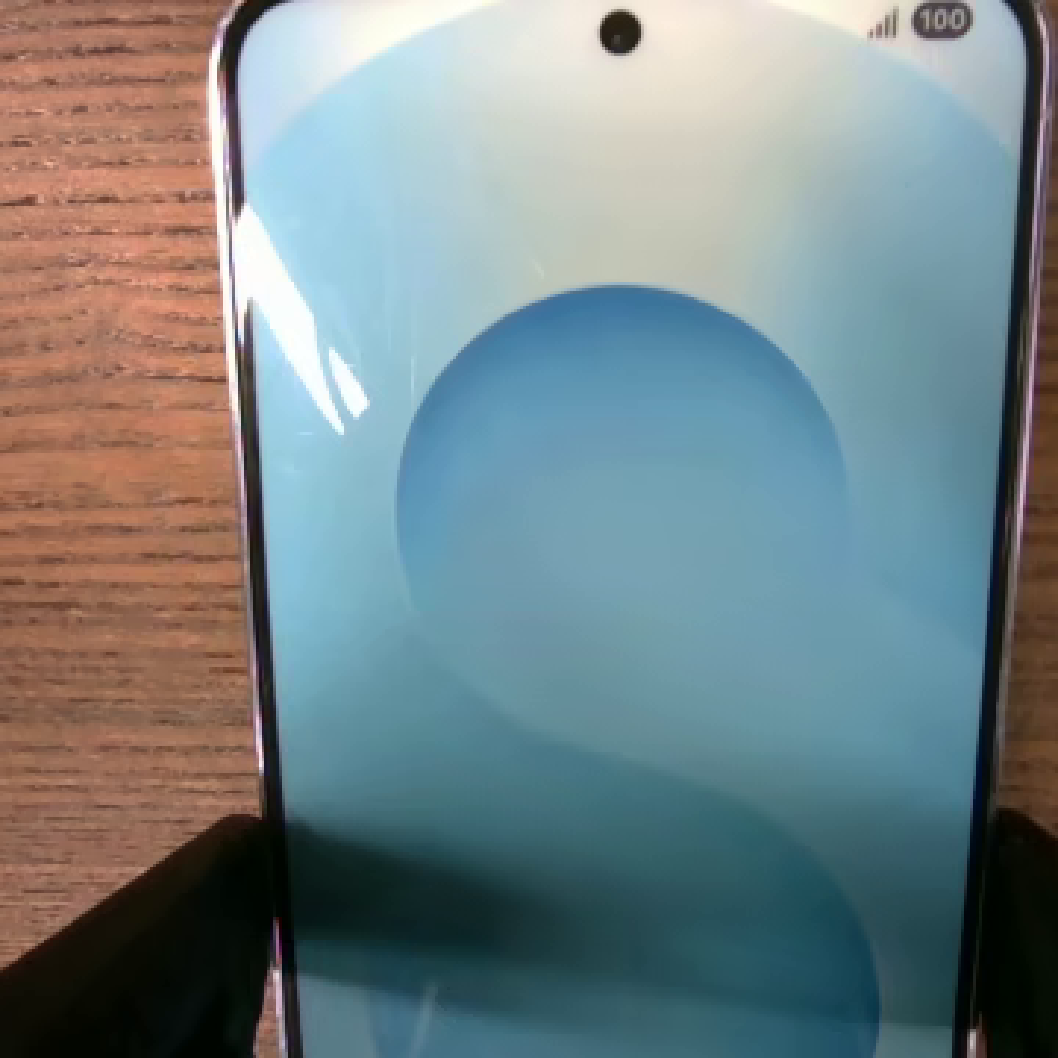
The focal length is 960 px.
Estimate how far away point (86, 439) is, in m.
0.097
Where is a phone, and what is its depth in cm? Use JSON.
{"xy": [633, 233], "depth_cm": 8.0}
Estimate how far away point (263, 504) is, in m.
0.086
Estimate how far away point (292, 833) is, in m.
0.090
